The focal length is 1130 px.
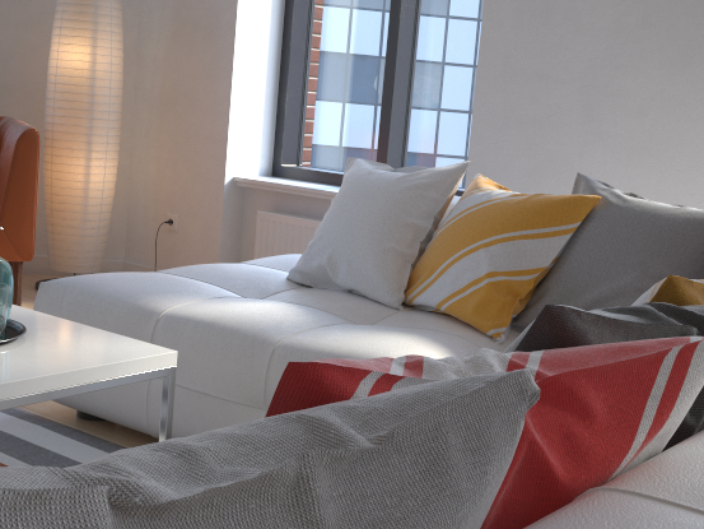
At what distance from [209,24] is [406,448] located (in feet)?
15.7

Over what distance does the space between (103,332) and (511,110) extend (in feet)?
7.58

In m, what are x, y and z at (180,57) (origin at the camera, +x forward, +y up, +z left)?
(5.44, 1.00, 0.83)

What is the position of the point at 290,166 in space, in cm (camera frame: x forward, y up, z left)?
(557, 48, 30)

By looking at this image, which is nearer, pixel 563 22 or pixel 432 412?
pixel 432 412

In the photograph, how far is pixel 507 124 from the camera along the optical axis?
4429mm

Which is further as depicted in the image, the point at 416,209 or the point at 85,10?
the point at 85,10

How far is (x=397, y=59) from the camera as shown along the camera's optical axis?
513 cm

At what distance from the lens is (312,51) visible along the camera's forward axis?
555 centimetres

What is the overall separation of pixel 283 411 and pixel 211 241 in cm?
458

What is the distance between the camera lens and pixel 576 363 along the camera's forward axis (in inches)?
42.5

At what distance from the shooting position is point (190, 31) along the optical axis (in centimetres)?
539

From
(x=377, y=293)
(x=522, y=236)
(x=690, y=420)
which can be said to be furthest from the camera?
(x=377, y=293)

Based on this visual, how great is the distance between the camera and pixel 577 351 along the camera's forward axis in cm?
111

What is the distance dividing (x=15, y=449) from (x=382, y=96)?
2.70 m

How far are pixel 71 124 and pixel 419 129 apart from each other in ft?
5.22

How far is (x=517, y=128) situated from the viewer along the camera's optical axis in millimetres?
4405

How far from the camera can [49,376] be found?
2189mm

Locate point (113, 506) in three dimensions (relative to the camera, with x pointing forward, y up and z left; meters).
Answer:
(0.57, -0.12, 0.12)

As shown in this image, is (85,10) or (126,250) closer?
(85,10)

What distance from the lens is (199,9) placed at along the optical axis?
5347mm

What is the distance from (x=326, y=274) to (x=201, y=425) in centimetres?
74

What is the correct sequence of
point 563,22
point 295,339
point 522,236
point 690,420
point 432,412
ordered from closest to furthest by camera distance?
point 432,412
point 690,420
point 295,339
point 522,236
point 563,22
